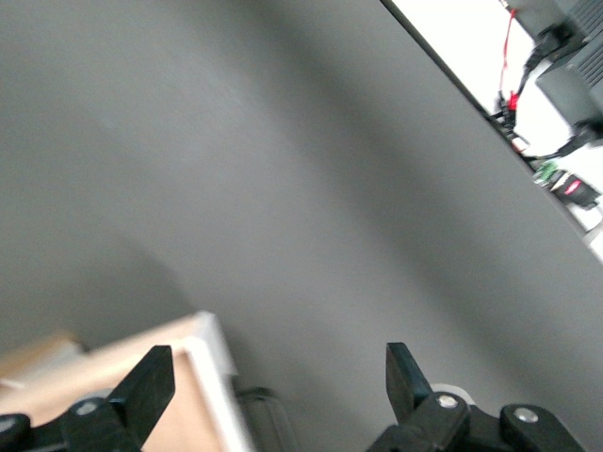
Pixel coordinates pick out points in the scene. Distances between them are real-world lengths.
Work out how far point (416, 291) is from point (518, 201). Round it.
about 18 cm
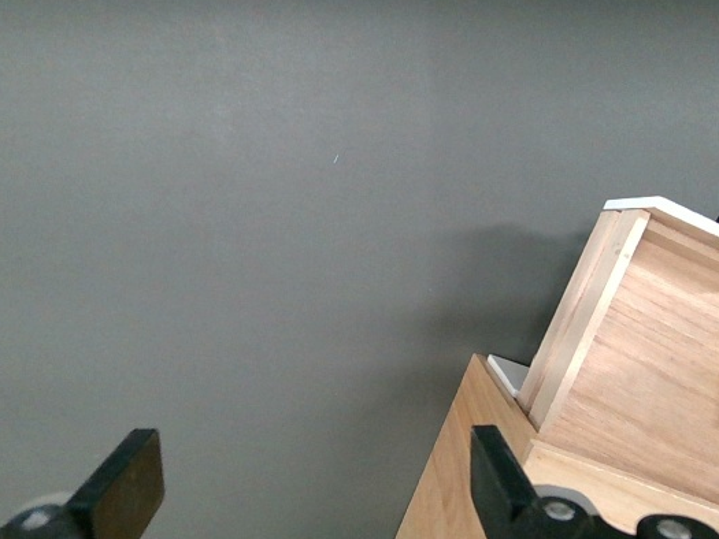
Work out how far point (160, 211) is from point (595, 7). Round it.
about 48 cm
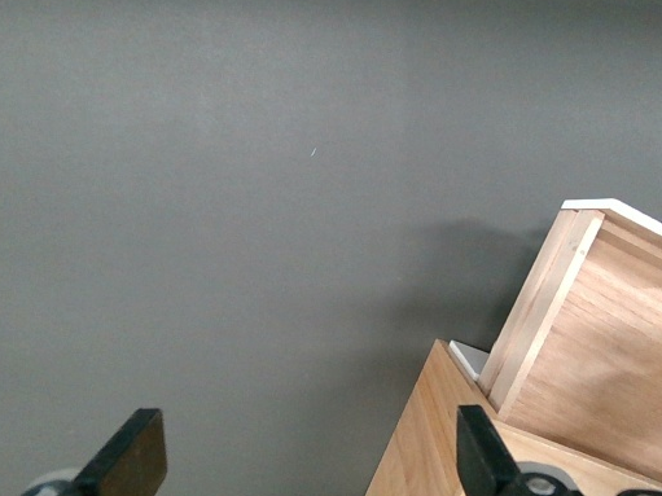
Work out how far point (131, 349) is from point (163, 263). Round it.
about 11 cm
